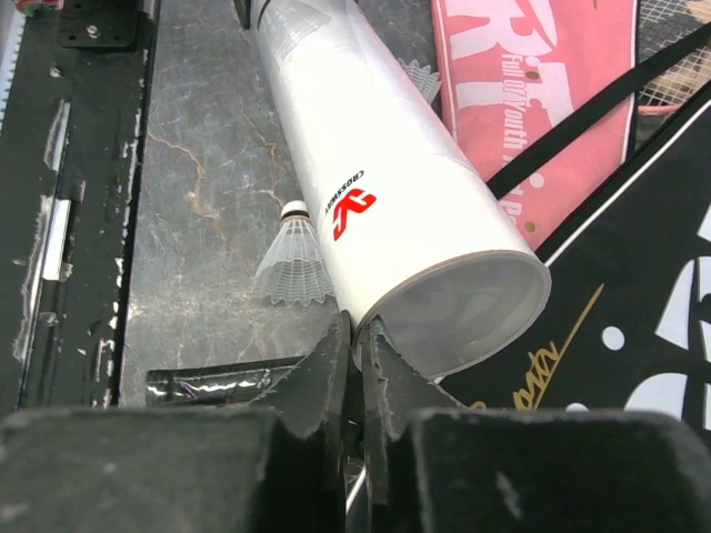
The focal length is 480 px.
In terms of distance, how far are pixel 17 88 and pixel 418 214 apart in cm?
45.4

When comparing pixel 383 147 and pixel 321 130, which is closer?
pixel 383 147

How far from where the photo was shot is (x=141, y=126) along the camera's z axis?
428 mm

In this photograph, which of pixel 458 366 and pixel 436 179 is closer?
pixel 436 179

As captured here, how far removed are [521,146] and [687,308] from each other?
0.170 metres

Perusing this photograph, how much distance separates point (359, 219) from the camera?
152 mm

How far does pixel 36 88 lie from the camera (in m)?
0.430

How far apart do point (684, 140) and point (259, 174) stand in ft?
1.131

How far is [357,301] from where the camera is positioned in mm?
139

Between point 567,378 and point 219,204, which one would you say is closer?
point 567,378

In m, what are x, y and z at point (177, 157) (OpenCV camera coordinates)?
(-0.154, -0.095, 0.417)

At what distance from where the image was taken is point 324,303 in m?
0.378

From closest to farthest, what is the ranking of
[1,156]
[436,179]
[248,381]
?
[436,179] → [248,381] → [1,156]

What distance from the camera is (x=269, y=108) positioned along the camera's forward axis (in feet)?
1.446

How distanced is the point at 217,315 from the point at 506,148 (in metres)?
0.262

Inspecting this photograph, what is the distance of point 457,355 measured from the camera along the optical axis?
0.555ft

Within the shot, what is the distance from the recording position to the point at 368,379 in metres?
0.095

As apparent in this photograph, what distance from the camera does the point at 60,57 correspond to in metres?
0.444

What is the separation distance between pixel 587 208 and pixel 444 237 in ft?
0.871

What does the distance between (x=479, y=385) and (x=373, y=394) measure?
0.775 feet

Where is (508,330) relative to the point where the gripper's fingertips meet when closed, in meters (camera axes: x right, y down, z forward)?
(0.052, 0.005, 0.014)

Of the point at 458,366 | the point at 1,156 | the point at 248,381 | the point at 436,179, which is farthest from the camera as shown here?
the point at 1,156

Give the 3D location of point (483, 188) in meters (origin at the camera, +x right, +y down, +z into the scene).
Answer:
(0.042, -0.026, 0.156)

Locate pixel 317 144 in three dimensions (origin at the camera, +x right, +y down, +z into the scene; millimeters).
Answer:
(-15, -47, 185)

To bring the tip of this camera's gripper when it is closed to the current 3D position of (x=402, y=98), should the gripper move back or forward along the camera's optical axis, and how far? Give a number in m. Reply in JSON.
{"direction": "forward", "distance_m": 0.034}

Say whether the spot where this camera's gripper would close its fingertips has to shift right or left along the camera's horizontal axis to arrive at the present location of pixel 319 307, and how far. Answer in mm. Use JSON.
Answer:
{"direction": "left", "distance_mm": 28}

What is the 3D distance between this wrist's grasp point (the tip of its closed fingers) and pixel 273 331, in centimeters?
22.8
